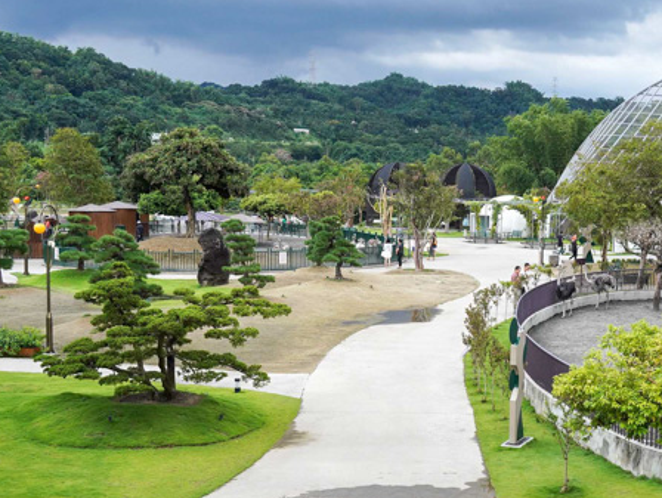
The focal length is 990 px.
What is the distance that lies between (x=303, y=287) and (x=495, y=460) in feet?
80.1

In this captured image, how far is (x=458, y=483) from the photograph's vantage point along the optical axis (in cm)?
1727

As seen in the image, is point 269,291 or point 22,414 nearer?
point 22,414

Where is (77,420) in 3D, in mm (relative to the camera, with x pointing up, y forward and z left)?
(-3537, 20970, 5137)

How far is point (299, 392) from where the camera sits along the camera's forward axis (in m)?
25.4

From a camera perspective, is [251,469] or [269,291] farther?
[269,291]

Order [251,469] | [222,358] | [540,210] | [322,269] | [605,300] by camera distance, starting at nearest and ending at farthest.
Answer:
[251,469] → [222,358] → [605,300] → [322,269] → [540,210]

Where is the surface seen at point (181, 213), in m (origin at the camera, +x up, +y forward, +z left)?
(2.00, 60.82, 8.70)

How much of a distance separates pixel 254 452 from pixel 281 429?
1892mm

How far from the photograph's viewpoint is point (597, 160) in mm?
59059

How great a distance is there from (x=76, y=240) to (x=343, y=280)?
1431cm

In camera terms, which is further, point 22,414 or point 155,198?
point 155,198

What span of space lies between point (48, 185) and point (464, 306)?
47.4 metres

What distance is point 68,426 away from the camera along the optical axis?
815 inches

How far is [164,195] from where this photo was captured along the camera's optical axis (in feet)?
192

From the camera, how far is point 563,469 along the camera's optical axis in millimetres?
18076

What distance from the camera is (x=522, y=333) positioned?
23.2 m

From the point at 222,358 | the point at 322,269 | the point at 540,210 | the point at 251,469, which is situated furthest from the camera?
the point at 540,210

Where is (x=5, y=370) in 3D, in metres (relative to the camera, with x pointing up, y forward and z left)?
(-3.31, 27.89, 8.65)

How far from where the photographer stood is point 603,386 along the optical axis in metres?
13.9

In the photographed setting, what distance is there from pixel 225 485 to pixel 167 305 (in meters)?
21.4

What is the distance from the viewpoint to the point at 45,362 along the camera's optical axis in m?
21.3

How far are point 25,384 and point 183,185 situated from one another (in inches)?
1315
